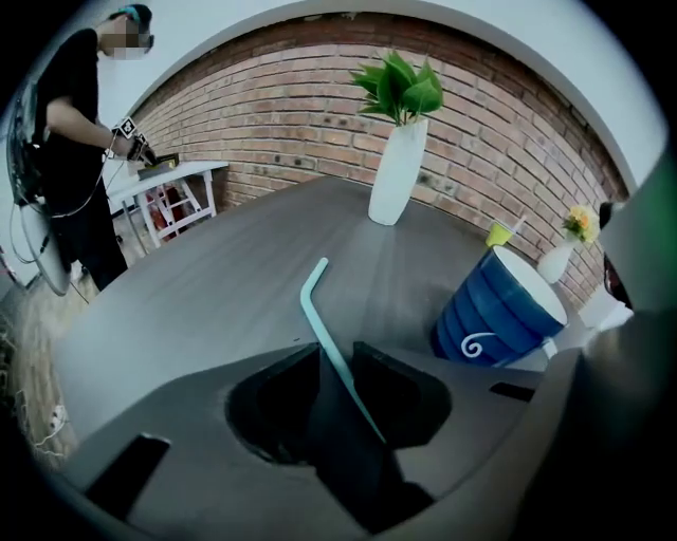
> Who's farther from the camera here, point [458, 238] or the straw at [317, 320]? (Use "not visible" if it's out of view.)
point [458, 238]
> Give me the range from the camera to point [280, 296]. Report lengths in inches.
5.6 inches
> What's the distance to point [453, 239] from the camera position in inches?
13.4 inches
